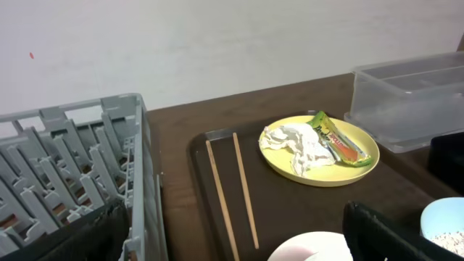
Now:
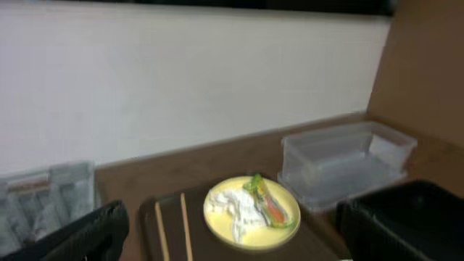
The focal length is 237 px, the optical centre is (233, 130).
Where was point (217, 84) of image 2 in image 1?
[271, 16]
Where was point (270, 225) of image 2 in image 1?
[340, 161]
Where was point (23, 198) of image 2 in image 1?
[80, 130]
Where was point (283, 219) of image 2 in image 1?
[357, 156]
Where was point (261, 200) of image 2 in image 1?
[326, 138]
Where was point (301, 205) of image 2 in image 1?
[379, 144]
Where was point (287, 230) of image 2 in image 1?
[363, 168]
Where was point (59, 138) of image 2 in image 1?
[110, 79]
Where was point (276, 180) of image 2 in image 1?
[343, 119]
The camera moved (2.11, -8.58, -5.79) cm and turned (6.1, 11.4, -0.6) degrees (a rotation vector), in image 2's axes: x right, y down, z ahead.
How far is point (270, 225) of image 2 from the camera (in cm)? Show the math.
Match in image 1: (340, 161)
Lens distortion: small
Without the rotation = (340, 161) rotated by (-6.1, -11.4, 0.6) degrees = (288, 185)
Shift in y = 185 - 225 = -40 px
Pixels from centre = 185 - 130 = 55 px
Depth = (focal length * move down - pixels from centre * move ahead) / shift = (237 * (-8.58) - 55 * (-5.79)) / (-40) = (-2033.46 - (-318.45)) / (-40) = -1715.01 / (-40) = 42.9 cm
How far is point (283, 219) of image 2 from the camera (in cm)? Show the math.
Match in image 1: (357, 156)
Lens distortion: small
Without the rotation = (357, 156) rotated by (-6.1, -11.4, 0.6) degrees = (303, 180)
Shift in y = 180 - 219 = -39 px
Pixels from centre = 180 - 130 = 50 px
Depth = (focal length * move down - pixels from centre * move ahead) / shift = (237 * (-8.58) - 50 * (-5.79)) / (-39) = (-2033.46 - (-289.5)) / (-39) = -1743.96 / (-39) = 44.7 cm
